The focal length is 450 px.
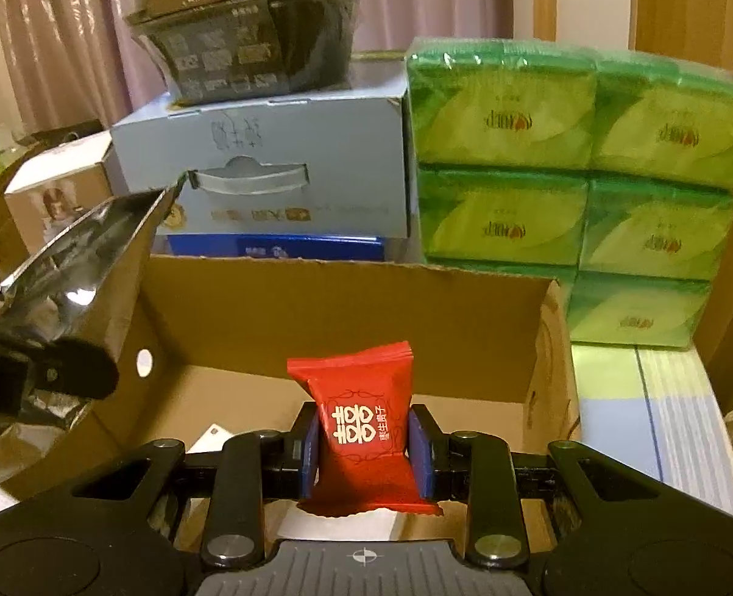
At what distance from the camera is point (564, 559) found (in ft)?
0.163

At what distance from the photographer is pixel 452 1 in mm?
971

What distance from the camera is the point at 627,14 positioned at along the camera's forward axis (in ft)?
1.218

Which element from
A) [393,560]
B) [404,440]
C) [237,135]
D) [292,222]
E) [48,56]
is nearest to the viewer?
[393,560]

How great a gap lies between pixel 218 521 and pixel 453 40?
0.328 metres

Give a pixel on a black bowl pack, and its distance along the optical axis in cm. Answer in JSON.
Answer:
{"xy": [242, 6], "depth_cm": 26.4}

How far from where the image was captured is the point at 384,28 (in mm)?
1056

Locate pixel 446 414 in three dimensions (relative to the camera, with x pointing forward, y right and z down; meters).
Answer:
(0.342, 0.063, 0.091)

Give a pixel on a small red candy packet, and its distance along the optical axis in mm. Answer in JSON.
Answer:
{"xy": [358, 426], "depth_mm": 130}

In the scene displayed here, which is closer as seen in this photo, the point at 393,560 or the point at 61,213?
the point at 393,560

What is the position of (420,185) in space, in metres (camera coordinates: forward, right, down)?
(0.327, 0.040, -0.083)

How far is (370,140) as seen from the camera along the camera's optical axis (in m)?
0.322

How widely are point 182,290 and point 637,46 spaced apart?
515 millimetres

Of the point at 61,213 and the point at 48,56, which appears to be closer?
the point at 61,213

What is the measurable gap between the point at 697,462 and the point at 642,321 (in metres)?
0.134

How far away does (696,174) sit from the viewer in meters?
0.258

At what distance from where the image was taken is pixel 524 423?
0.320 m

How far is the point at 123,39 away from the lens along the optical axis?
1.060m

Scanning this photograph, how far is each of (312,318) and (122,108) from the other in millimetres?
1331
